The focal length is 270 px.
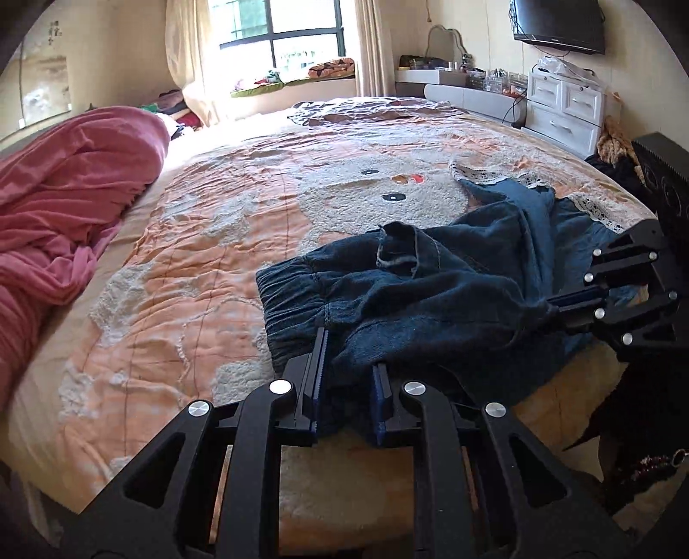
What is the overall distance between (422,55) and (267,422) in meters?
3.477

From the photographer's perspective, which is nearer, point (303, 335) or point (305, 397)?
point (305, 397)

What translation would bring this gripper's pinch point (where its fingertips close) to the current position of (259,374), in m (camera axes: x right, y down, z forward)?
(-0.057, 0.033, 0.033)

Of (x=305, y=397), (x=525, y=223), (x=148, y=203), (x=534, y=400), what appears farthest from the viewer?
(x=148, y=203)

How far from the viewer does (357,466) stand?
12.1 centimetres

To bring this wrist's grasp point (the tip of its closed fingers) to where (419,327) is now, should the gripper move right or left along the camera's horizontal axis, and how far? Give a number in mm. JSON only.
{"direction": "right", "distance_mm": 32}

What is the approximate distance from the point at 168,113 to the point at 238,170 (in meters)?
1.974

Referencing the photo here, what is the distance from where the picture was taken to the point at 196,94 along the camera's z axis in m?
1.782

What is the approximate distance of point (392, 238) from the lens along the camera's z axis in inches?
5.74

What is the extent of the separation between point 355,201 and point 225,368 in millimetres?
271

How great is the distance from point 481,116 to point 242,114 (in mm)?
2314

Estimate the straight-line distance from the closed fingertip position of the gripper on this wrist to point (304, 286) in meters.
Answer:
0.038

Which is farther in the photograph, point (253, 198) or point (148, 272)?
point (253, 198)

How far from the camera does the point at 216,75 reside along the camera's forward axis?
5.861ft

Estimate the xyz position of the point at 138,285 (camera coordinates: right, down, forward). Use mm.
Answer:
(-259, 15, 261)

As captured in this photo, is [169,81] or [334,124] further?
[169,81]

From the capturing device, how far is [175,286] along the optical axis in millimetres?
257

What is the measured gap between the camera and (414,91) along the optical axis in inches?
87.34

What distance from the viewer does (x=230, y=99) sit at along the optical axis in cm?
204.8

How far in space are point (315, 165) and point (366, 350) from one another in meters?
0.473

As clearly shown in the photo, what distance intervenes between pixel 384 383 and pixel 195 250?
12.16 inches

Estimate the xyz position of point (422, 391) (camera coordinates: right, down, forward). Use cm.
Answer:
(2.5, 3.7, 7.5)

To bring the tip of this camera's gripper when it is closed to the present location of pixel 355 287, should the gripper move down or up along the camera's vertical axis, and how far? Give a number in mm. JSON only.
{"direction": "up", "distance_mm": 28}

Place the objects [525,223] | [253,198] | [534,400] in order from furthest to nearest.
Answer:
[253,198] → [525,223] → [534,400]

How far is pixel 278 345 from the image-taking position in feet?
0.416

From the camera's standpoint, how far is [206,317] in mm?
212

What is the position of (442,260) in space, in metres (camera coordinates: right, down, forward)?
(0.051, -0.007, 0.130)
